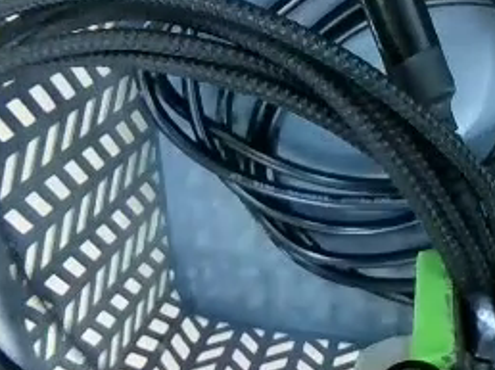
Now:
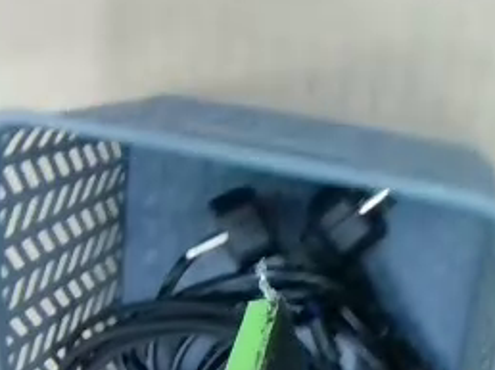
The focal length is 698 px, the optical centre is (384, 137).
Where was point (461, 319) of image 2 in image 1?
out of view
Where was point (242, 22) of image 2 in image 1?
out of view
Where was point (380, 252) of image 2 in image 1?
out of view
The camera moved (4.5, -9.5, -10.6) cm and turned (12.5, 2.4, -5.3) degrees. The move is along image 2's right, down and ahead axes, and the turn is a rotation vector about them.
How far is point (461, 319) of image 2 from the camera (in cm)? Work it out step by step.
In image 1: out of view, so can't triangulate
Depth by eye ~ 36.4 cm
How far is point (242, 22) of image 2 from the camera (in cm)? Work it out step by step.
In image 1: out of view, so can't triangulate
Depth by eye ~ 35.5 cm
